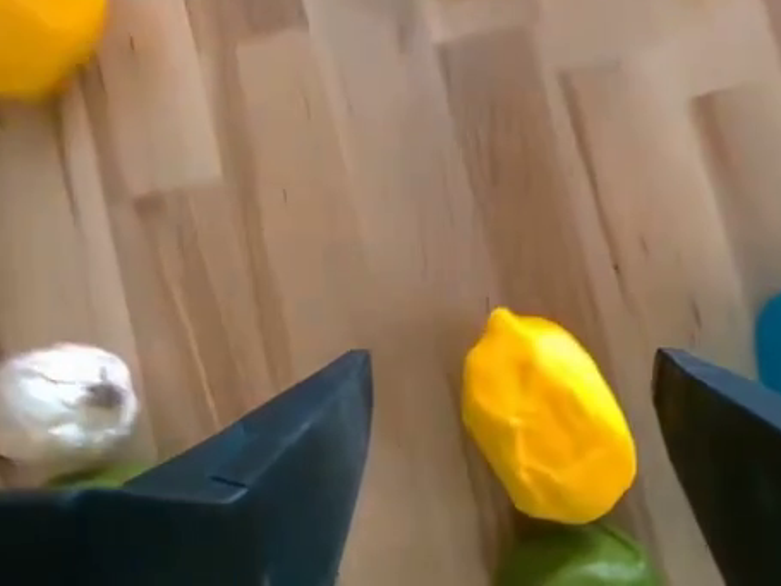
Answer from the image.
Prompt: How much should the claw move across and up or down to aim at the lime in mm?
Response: right by 23mm; down by 84mm

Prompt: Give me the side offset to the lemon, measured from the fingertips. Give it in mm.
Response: right by 11mm

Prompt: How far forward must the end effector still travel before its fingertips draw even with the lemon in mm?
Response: 41mm

